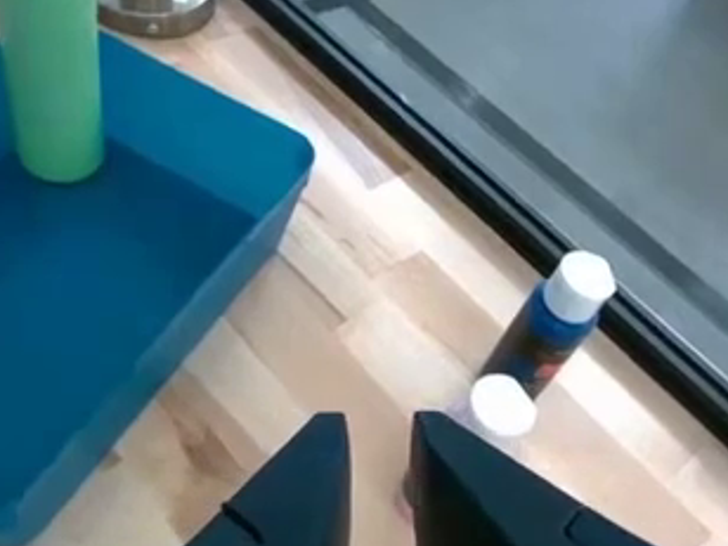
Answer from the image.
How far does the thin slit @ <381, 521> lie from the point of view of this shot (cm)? ~36 cm
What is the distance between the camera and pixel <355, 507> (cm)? ~36 cm
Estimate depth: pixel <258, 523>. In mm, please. ~70 mm
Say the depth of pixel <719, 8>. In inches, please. ~102 in
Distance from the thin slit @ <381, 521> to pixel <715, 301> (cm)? ~162 cm
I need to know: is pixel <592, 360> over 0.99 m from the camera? No
